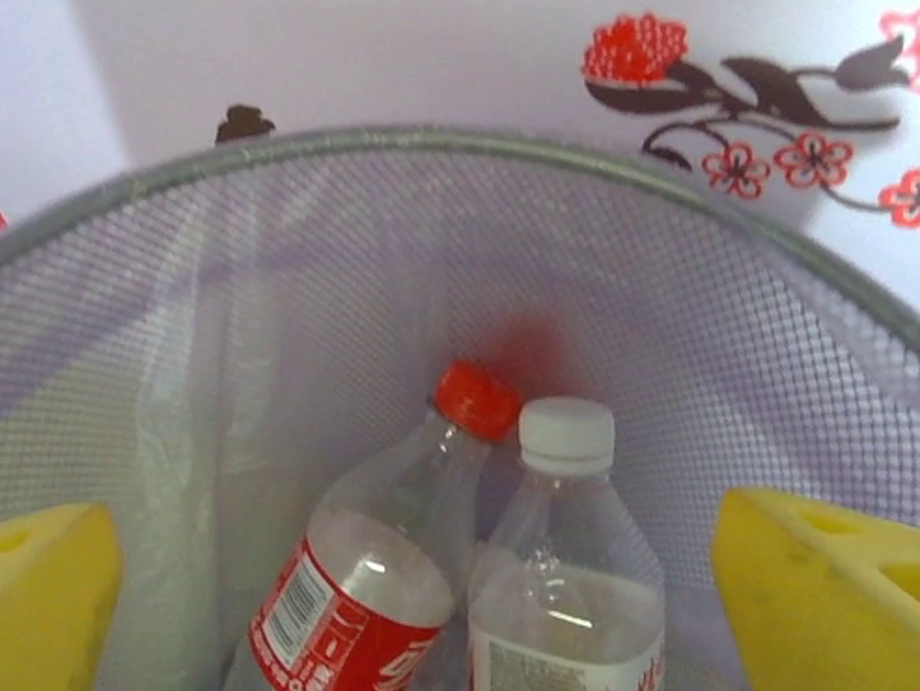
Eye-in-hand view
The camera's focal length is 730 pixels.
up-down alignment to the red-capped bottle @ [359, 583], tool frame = 0.136 meters down
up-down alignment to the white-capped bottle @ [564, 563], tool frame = 0.121 meters down
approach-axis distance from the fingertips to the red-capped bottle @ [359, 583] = 0.107 meters
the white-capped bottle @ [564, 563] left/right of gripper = right
